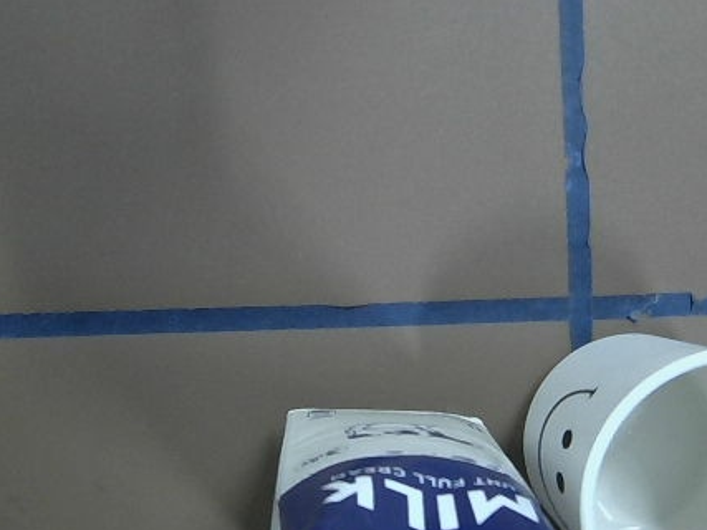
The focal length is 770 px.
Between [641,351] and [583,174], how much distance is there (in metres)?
0.089

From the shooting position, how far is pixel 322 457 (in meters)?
0.220

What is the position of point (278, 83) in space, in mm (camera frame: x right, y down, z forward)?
(-30, -72, 311)

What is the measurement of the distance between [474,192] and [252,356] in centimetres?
11.2

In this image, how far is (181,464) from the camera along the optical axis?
12.19 inches

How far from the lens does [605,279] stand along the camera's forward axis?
0.317 meters

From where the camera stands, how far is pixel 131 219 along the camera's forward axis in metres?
0.309

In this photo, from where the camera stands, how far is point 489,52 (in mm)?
314

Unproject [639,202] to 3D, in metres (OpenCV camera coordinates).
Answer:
(0.118, -0.026, 0.317)

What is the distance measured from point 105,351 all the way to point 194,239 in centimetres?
5.7

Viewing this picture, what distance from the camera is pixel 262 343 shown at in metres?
0.310

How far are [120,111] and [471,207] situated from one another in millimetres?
145

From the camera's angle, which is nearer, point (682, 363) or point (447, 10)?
point (682, 363)

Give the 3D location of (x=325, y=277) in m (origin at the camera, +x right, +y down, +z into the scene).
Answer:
(-0.011, 0.005, 0.312)

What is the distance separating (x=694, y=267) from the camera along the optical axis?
318 millimetres

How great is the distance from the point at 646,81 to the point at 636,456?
0.154 metres

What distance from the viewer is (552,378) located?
0.986ft

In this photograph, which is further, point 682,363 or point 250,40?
point 250,40

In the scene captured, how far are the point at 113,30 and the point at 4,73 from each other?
0.046 m

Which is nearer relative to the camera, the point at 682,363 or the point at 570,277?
the point at 682,363

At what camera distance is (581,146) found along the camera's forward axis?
1.037ft
